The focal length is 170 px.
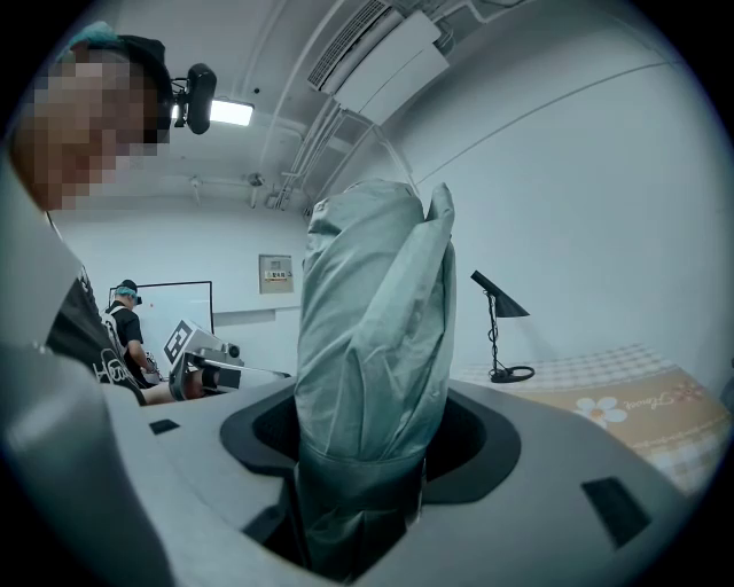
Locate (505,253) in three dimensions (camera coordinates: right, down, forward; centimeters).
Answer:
(81.5, -22.0, 82.3)

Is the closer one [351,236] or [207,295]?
[351,236]

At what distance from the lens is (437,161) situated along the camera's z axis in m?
1.089

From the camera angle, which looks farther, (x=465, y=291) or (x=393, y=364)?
(x=465, y=291)

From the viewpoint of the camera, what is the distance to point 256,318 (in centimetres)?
196.9

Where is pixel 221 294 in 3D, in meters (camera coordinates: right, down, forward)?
(-1.706, 0.024, 1.732)

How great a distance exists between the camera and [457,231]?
1.054 m

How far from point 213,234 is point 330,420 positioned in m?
2.697

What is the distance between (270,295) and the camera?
2.092 metres

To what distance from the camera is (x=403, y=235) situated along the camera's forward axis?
8.6 centimetres

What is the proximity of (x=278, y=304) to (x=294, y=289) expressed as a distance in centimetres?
30.5

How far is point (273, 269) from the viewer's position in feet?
7.150

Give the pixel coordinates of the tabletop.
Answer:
(641, 385)

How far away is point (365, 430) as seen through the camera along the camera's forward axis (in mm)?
66

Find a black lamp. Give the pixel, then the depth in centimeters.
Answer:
(501,299), 63.3 centimeters

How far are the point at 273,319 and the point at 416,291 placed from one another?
2.374 meters

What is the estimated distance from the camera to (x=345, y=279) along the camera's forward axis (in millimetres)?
79

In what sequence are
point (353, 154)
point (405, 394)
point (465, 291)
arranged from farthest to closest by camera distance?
point (353, 154)
point (465, 291)
point (405, 394)

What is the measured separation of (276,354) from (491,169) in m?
2.767

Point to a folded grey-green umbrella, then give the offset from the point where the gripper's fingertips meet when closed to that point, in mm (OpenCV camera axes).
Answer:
[372,310], offset (10, -45, -32)
